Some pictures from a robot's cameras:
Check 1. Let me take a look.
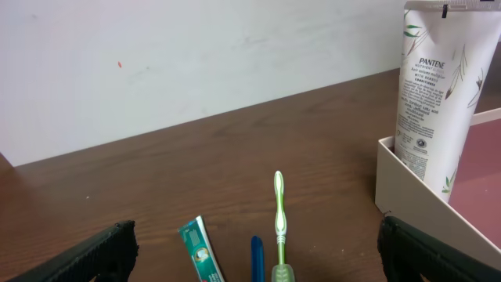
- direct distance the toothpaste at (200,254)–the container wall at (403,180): 21.8 centimetres.
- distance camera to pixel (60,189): 49.4 centimetres.
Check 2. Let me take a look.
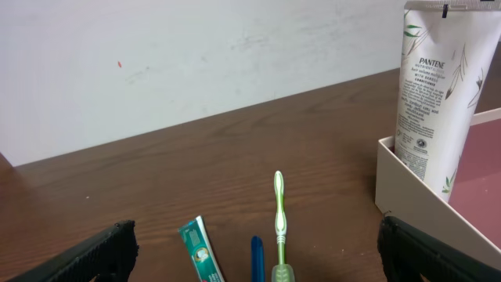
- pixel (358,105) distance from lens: 51.5 centimetres.
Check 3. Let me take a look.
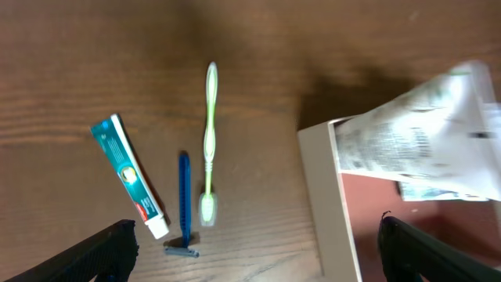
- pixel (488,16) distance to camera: 40.7 centimetres.
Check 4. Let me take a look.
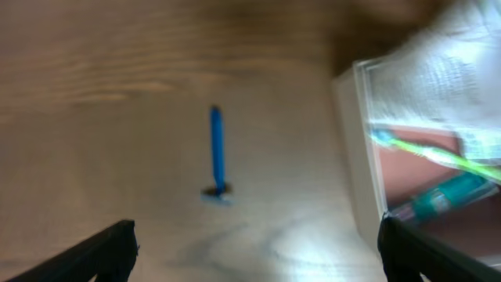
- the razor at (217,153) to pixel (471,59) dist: 31.2 centimetres.
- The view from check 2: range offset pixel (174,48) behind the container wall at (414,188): 33.0 centimetres.
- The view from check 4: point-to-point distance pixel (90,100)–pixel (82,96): 1.1 centimetres.
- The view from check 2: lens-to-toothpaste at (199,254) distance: 27.7 centimetres.
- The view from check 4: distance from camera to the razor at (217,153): 31.7 centimetres.
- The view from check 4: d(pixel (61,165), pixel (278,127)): 29.0 centimetres.
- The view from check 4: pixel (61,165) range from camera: 33.4 centimetres.
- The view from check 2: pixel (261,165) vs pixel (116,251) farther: Pixel (261,165).
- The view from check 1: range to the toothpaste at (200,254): 27.7 centimetres.
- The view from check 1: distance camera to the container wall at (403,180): 22.3 centimetres.
